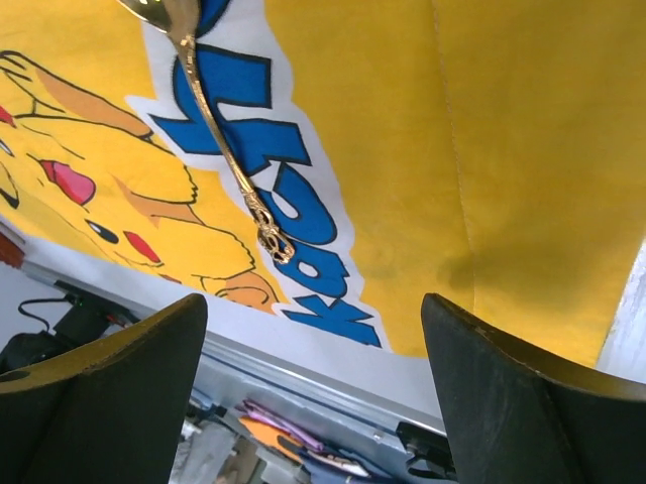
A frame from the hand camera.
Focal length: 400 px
After going 2.3 centimetres forward, am I still short of the ornate handle located at (273,239)?
Yes.

So is the fabric located at (445,146) left of the fingers, or right of them?
Right.

How far must the jaws travel forward to reach the level of the fabric located at (445,146)?
0.6 centimetres.

left shift needed to align gripper with the ornate handle located at (273,239)?
Yes.

